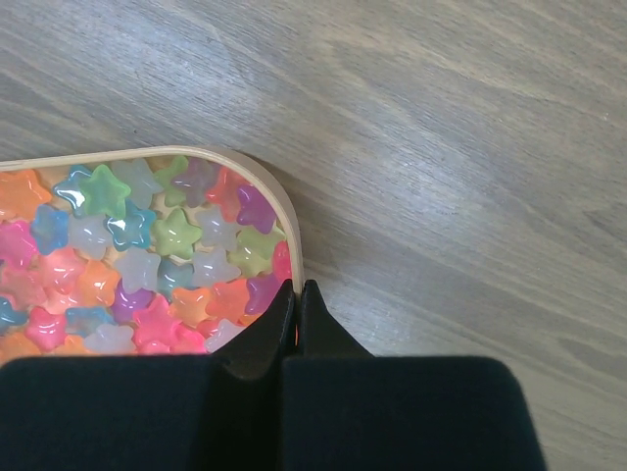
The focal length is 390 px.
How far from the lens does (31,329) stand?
170mm

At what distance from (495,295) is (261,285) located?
0.110 meters

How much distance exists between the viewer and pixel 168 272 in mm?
163

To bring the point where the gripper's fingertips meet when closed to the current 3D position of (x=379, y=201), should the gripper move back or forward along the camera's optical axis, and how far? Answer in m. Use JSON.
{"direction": "forward", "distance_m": 0.020}

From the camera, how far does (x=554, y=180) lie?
6.59 inches

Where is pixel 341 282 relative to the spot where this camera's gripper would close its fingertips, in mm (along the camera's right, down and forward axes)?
(18, 1, 29)

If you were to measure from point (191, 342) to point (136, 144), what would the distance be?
8.8cm

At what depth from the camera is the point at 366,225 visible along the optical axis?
17.1cm

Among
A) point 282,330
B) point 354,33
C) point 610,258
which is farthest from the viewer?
point 610,258

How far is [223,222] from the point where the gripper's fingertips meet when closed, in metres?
0.042

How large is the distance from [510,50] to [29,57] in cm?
19.3

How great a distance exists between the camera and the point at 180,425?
0.032 metres

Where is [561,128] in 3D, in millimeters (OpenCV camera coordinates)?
(104, -47, 162)

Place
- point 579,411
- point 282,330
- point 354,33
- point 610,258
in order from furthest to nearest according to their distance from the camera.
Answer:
point 579,411, point 610,258, point 354,33, point 282,330

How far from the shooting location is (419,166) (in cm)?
16.5

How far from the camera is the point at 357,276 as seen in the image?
177mm

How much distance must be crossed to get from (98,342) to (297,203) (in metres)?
0.108

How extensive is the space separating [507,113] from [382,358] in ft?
0.523

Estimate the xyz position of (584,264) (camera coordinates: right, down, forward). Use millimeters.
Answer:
(125, 13, 178)

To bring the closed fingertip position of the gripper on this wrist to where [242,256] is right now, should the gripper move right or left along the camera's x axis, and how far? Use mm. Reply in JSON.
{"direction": "left", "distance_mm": 25}

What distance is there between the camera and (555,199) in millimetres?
170

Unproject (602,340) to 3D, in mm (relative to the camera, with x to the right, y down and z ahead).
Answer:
(141, 51, 188)

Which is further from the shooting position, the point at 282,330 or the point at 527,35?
the point at 527,35

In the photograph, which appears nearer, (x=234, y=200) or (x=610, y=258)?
(x=234, y=200)

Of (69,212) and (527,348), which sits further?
(527,348)

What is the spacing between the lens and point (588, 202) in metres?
0.170

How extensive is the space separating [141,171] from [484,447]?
156 millimetres
